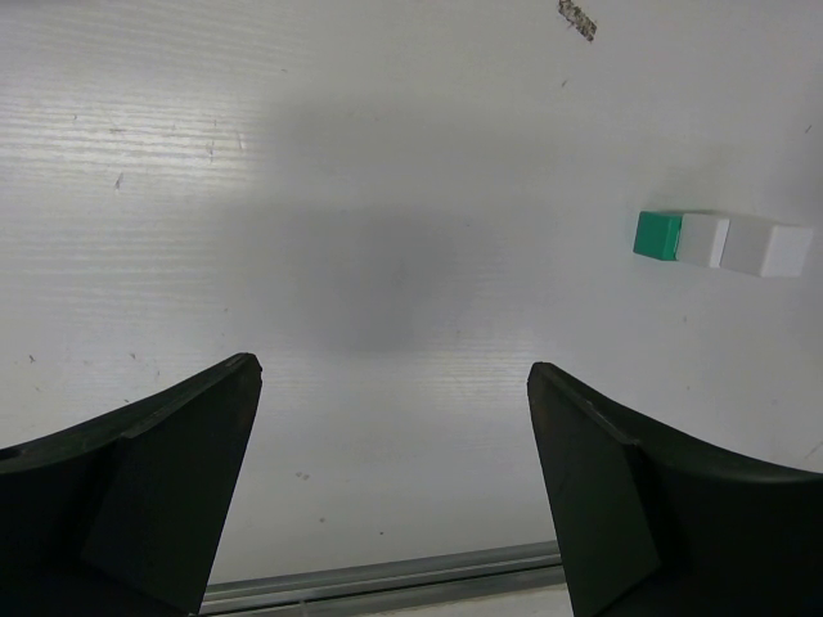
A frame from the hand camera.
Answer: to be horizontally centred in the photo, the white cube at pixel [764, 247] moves left.
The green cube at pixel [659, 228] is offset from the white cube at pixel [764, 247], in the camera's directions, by 3 cm left, 2 cm up and 6 cm forward.
